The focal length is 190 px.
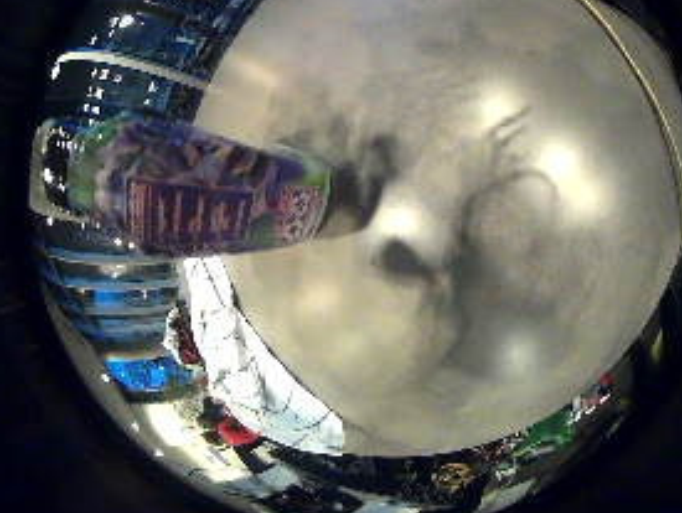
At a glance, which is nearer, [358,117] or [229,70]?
[358,117]

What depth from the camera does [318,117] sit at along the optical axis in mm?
133

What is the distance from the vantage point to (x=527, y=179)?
6.2cm

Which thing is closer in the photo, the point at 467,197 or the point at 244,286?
the point at 467,197

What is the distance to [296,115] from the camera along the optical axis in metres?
0.15

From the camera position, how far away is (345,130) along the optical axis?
0.12m

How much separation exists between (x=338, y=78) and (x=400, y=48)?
0.06 meters

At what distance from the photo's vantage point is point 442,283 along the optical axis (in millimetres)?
103

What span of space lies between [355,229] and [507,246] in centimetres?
9.6

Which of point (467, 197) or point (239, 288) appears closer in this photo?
point (467, 197)

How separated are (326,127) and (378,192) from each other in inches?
3.00

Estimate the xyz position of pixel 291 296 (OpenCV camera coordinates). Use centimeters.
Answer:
(-4.9, 4.0, 18.9)

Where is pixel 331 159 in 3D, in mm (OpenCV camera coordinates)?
(-9, -74, 133)

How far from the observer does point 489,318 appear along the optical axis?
0.296 ft

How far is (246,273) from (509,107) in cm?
30.5

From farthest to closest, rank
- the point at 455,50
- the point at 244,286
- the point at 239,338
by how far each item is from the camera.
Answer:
the point at 239,338, the point at 244,286, the point at 455,50

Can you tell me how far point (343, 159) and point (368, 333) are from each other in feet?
0.43

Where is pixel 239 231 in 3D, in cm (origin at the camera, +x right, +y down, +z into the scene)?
(-4.9, -0.9, 8.4)

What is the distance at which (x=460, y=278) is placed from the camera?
0.10m

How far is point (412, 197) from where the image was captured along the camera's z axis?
0.10m

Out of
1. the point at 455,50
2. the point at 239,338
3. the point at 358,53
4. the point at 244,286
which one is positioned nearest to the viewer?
the point at 455,50

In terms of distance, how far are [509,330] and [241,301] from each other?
0.30 metres

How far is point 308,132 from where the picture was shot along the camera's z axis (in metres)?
0.14
